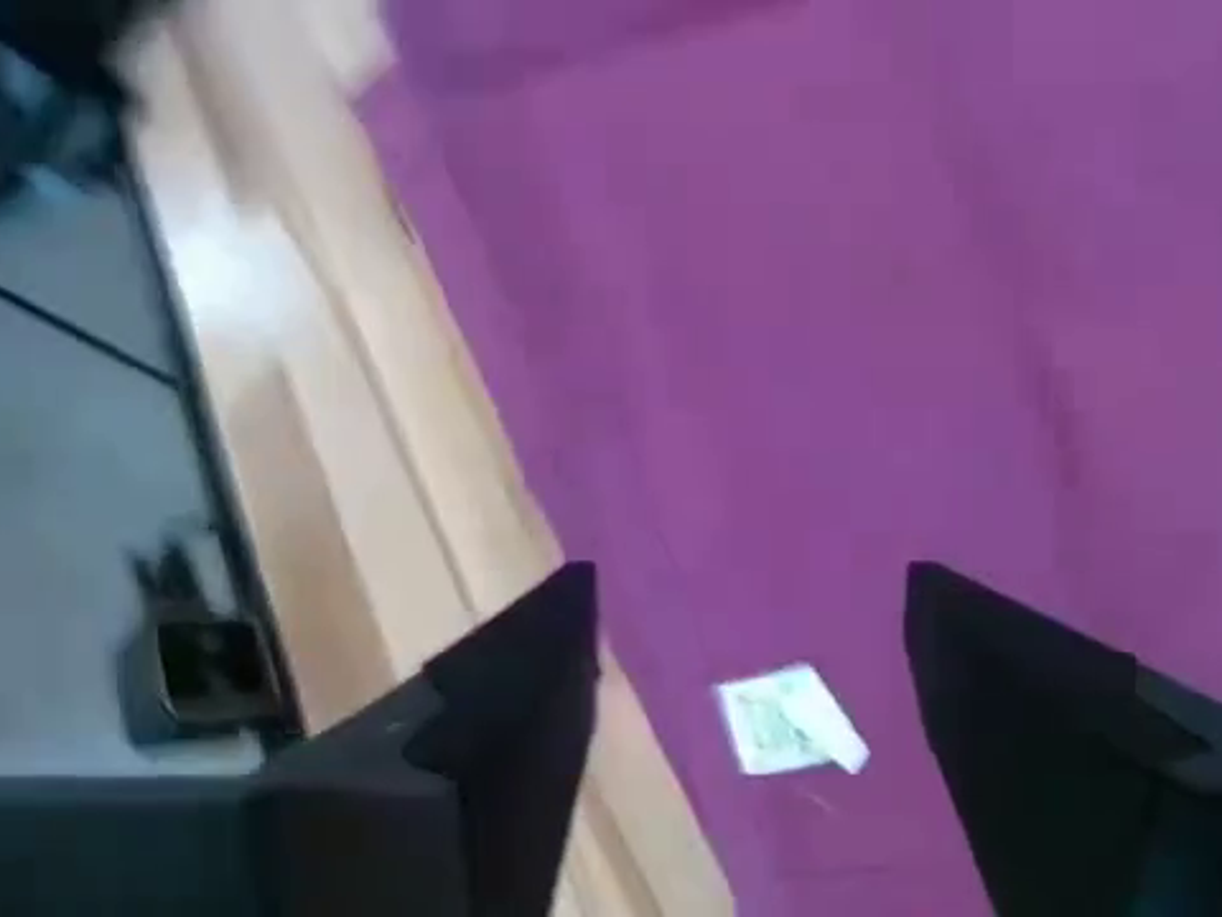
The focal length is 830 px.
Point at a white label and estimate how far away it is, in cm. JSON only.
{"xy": [785, 722], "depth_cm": 23.4}
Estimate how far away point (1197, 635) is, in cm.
19.2
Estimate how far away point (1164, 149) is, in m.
0.218
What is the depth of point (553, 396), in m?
0.300
